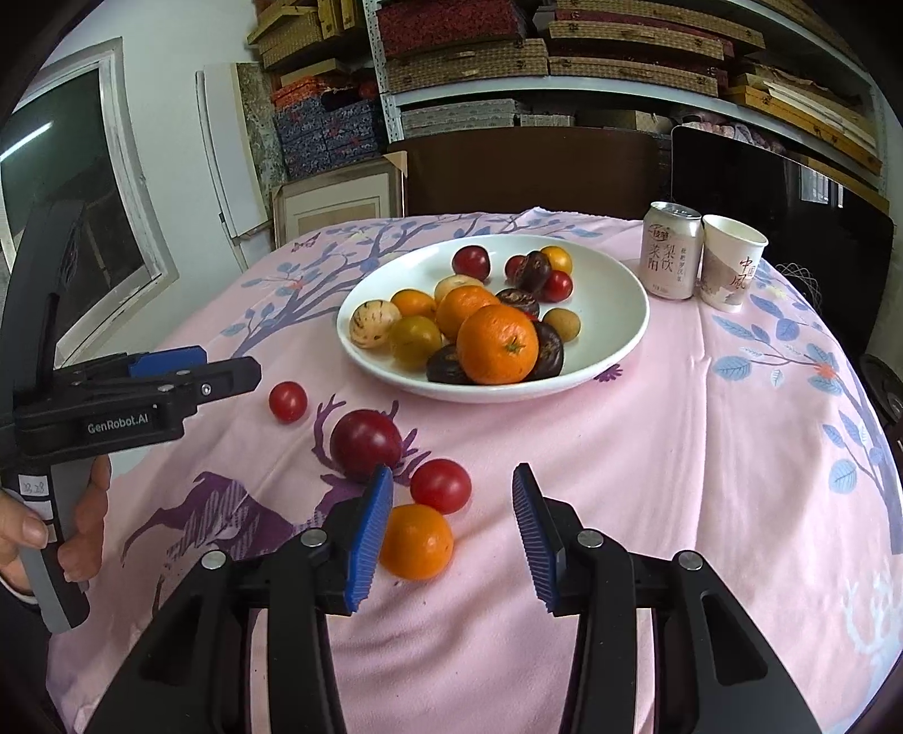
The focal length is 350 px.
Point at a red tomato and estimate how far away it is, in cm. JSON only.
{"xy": [440, 485], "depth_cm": 15.9}
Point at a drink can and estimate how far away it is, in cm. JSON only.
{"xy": [672, 227], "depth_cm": 24.6}
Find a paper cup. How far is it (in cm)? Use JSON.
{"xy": [732, 253], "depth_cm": 22.2}
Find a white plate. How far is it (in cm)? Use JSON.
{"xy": [609, 301], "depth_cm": 27.1}
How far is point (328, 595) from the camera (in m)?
0.06
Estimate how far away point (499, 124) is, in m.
0.89
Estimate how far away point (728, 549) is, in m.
0.12
